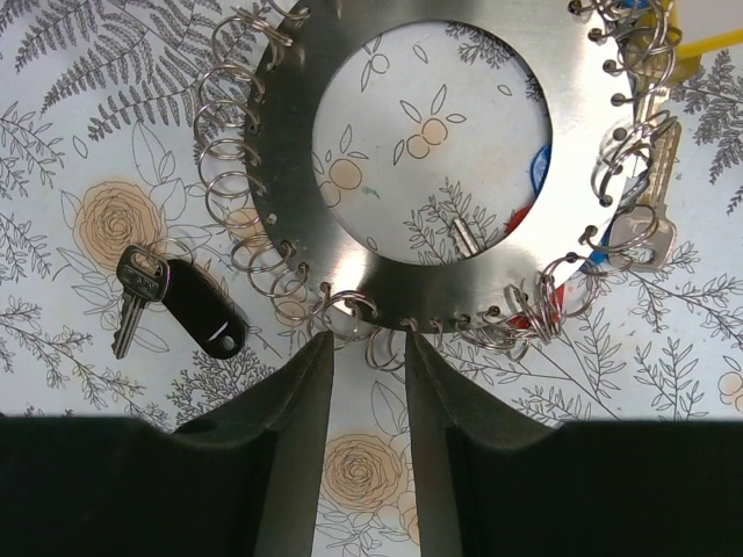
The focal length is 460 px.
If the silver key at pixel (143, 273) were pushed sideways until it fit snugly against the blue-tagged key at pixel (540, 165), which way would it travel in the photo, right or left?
right
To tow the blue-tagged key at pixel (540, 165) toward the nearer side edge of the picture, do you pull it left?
no
